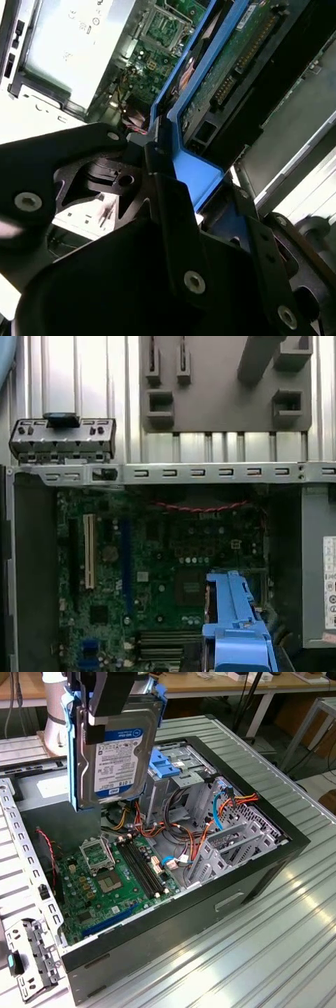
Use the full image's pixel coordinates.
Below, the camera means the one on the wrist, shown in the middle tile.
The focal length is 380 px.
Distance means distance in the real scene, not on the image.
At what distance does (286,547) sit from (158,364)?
0.836 ft

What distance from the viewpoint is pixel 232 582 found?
22.8cm

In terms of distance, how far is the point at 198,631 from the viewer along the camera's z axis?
451mm

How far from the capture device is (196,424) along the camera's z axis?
1.533 feet

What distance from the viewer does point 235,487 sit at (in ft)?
1.05

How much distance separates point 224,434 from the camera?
470mm

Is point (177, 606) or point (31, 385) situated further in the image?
point (31, 385)

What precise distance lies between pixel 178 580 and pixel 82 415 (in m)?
0.23

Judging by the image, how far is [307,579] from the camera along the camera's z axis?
1.003 ft

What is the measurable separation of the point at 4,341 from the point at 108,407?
13.2 centimetres

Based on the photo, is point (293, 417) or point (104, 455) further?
point (293, 417)

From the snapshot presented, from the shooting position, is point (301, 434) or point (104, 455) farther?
point (301, 434)

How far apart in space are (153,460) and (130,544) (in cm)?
10.7

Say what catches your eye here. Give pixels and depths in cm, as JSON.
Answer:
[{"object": "disk", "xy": [236, 644], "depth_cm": 12.4}, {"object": "motherboard", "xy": [162, 566], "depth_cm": 45.6}]

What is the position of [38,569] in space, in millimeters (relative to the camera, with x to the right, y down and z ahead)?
(-125, 64, 386)

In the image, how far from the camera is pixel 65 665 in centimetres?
46.2

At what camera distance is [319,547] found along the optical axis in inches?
12.02

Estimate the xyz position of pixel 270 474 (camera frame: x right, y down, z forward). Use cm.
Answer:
(8.1, -2.3, 29.4)
